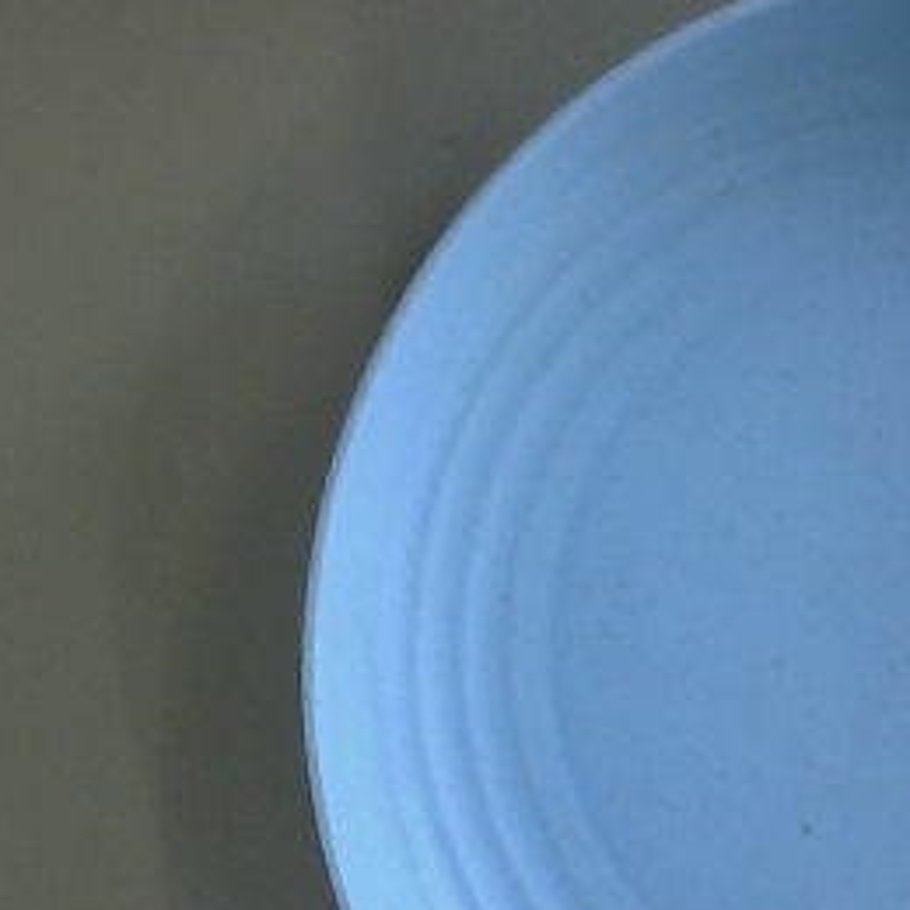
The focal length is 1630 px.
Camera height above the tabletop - 0.275 meters
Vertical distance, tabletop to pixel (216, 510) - 0.000 meters
